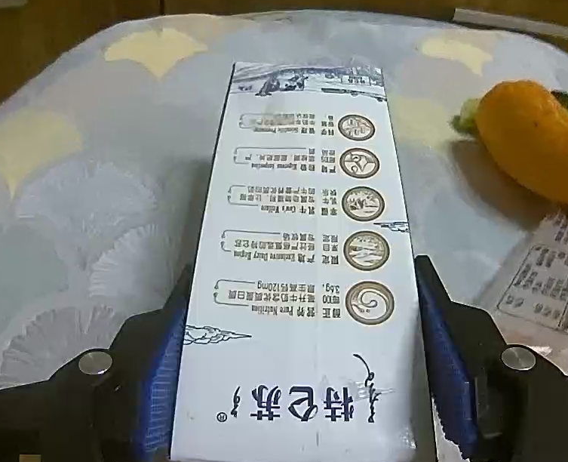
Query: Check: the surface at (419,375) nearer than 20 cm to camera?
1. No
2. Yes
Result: 2
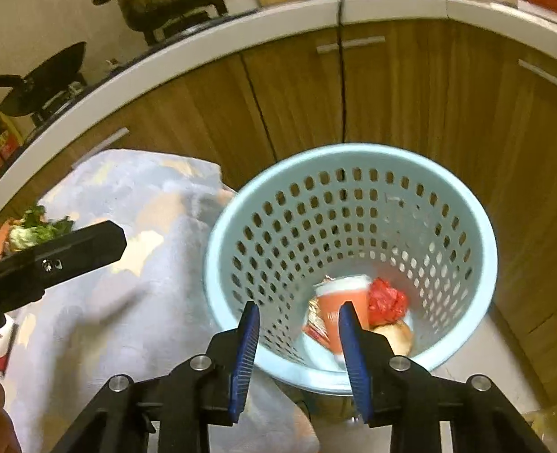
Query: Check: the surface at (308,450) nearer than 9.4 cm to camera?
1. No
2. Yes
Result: 1
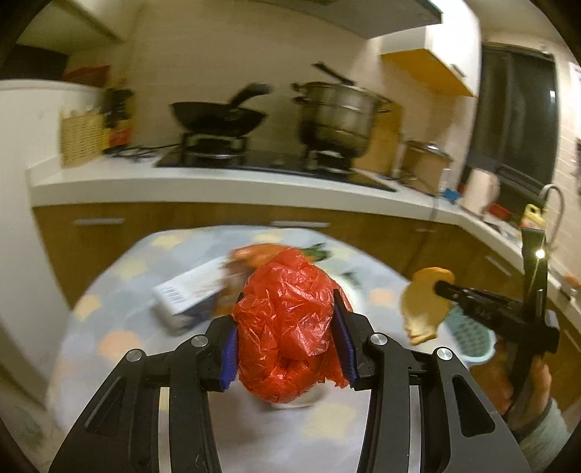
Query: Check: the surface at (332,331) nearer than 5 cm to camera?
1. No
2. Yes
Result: 1
